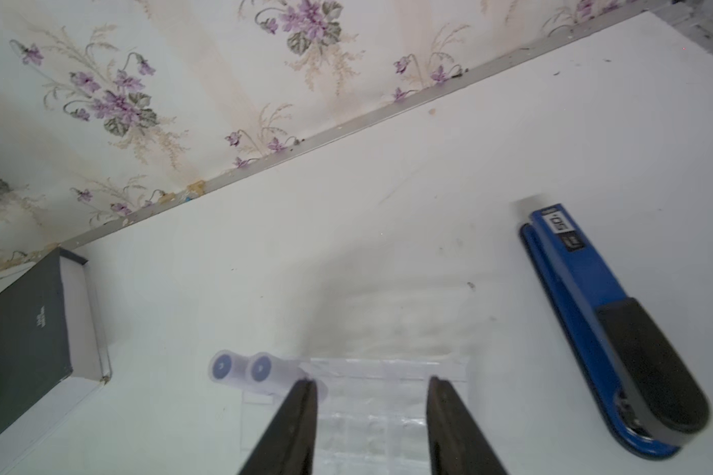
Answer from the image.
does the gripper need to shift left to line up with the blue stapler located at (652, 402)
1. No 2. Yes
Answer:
1. No
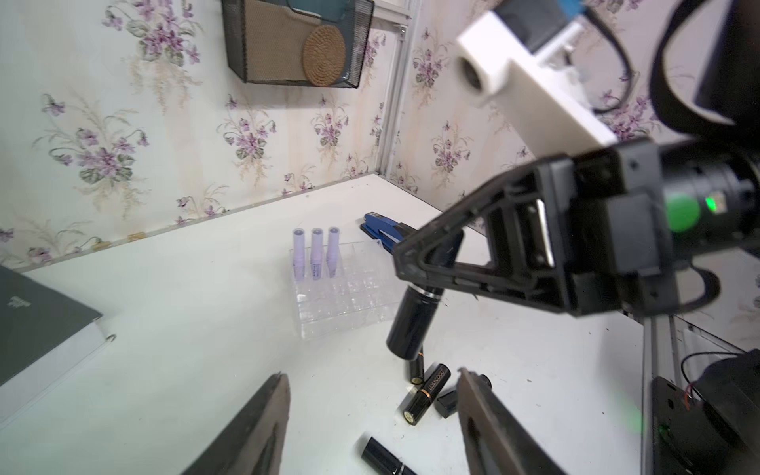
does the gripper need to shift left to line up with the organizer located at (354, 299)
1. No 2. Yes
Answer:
2. Yes
